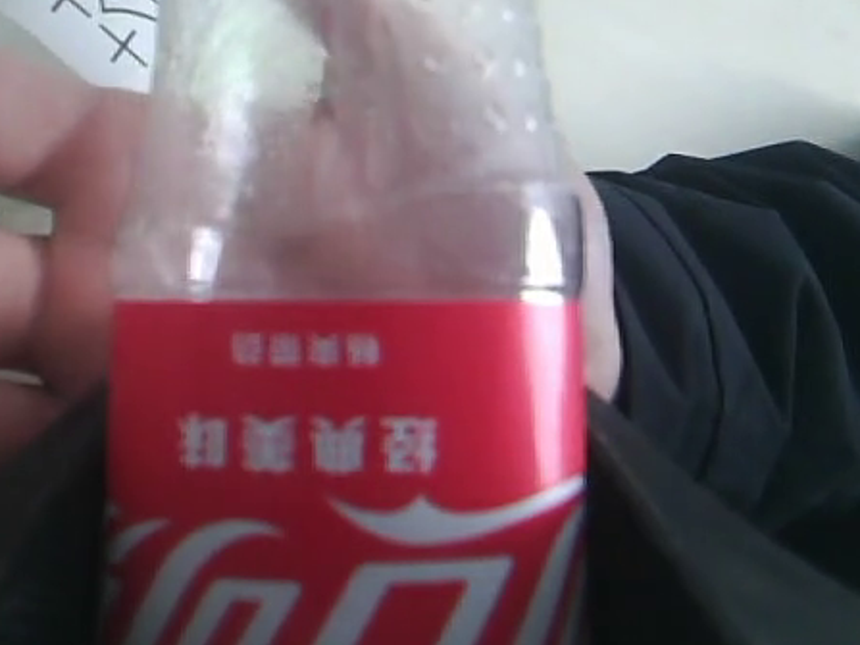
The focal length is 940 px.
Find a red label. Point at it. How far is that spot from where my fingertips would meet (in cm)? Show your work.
Where the fingertips would meet: at (357, 450), depth ≈ 12.0 cm
Red label: at (345, 482), depth ≈ 8.1 cm
Forward = object depth - fingertip depth = 8.1 - 12.0 = -3.9 cm
Right of the fingertips ≈ -0.2 cm
Down from the fingertips ≈ -0.8 cm
Distance = √(forward² + right² + down²) = √((-3.9)² + (-0.2)² + (-0.8)²) = 4.0 cm
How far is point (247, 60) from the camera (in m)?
0.098
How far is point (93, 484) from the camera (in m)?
0.091
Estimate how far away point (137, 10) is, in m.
0.200
